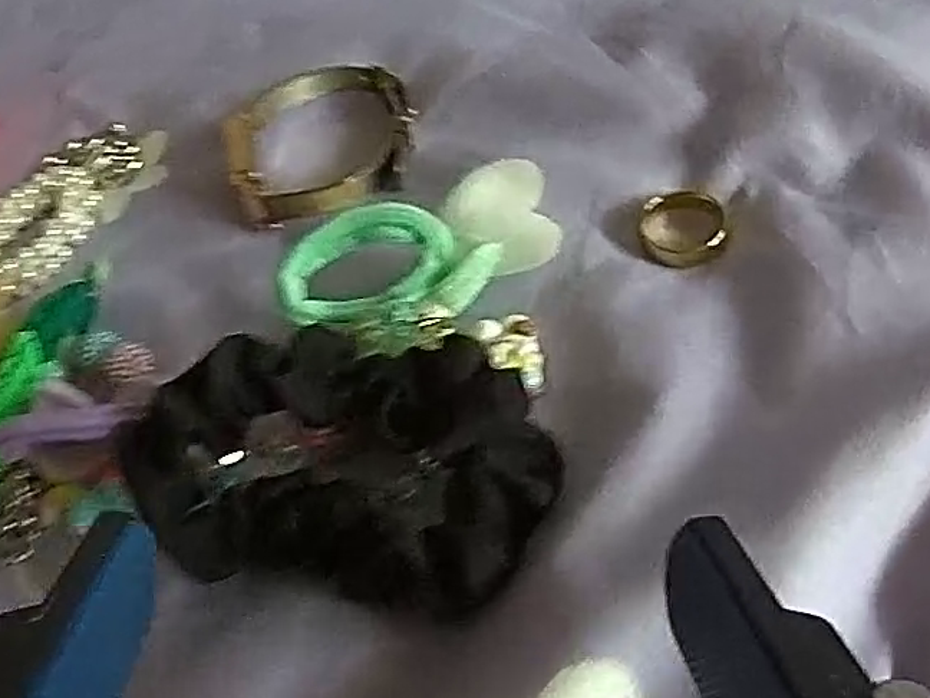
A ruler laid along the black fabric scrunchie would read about 9.1 cm.
